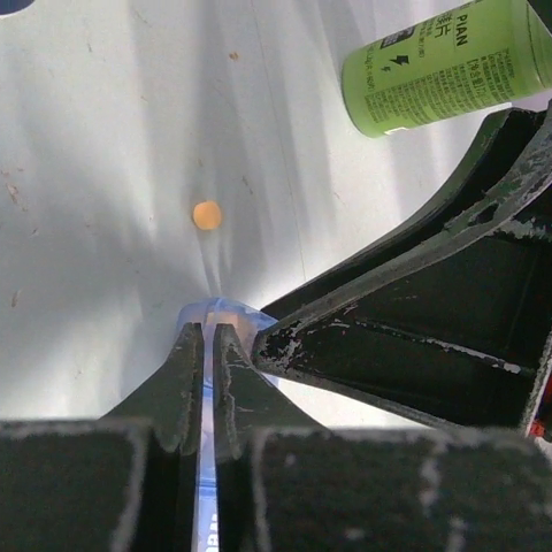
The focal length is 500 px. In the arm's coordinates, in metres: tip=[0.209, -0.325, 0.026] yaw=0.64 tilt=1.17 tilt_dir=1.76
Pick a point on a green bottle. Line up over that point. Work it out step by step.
Green bottle: at (478, 56)
Spot straight below the gripper: (157, 338)
Error right in the image ≈ 0.124 m
Error up in the image ≈ 0.123 m
Image right, in the arm's axes = (cos(yaw), sin(yaw)) = (cos(0.64), sin(0.64)) = (0.802, 0.597)
Image up, in the arm's axes = (-sin(yaw), cos(yaw)) = (-0.597, 0.802)
Move = error right · image right + error up · image up = 0.124 · (0.802, 0.597) + 0.123 · (-0.597, 0.802) = (0.026, 0.173) m
New position = tip + move = (0.209, -0.325) + (0.026, 0.173) = (0.235, -0.152) m
Distance to move = √(0.026² + 0.173²) = 0.175 m
Lined up before the move (within 0.02 m)? 0.175 ≥ 0.02, so no
